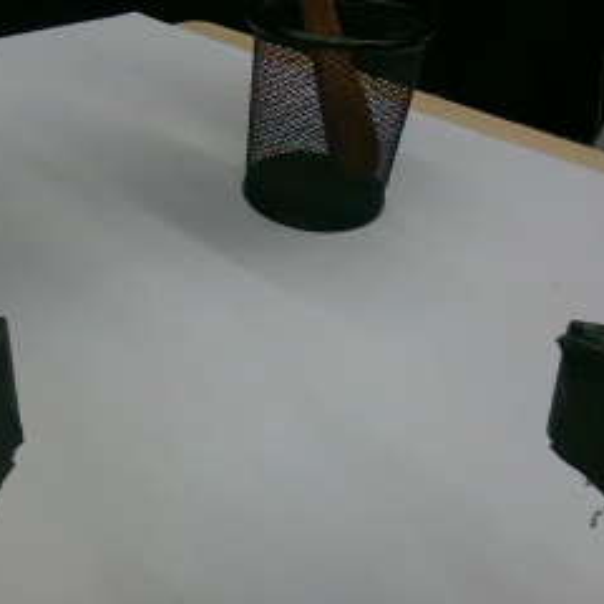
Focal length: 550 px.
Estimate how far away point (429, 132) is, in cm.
39.8
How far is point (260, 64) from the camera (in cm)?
26.2
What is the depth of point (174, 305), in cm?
24.4
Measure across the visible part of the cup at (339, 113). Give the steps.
Physical size: about 7.7 cm
Edge pixels: (251, 110), (407, 117)
Apparent size = sqrt((407 - 251)^2 + (117 - 110)^2) = 156 px
